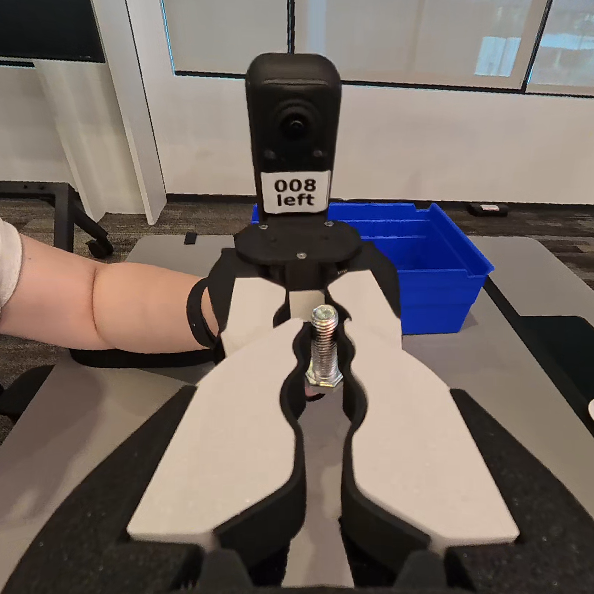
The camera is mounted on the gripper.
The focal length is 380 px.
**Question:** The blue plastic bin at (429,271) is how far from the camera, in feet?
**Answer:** 1.4

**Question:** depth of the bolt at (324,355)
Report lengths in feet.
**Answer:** 0.4

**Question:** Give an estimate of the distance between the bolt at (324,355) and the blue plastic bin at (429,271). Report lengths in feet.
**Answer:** 1.1

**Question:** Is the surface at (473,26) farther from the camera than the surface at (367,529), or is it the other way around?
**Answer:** surface at (473,26)

